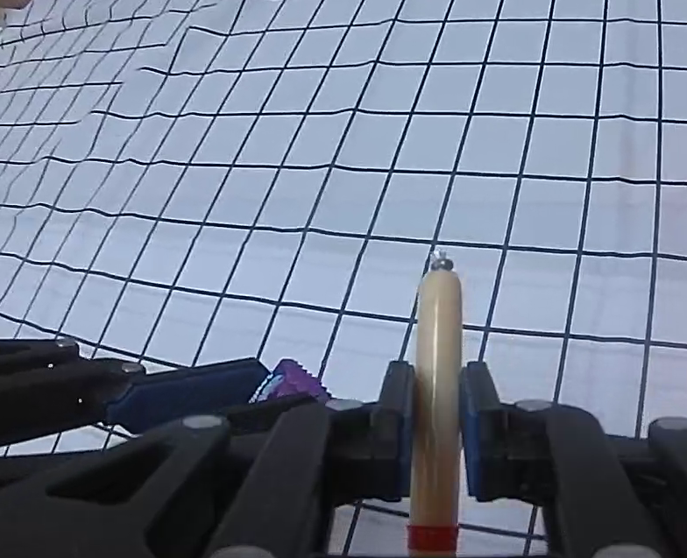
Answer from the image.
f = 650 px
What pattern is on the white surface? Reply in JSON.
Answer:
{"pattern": "grid of dark lines"}
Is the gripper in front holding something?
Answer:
Yes, it is.
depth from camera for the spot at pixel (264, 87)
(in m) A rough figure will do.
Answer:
Roughly 0.46 m
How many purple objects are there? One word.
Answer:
One
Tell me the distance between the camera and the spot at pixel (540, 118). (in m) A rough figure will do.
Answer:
Roughly 0.36 m
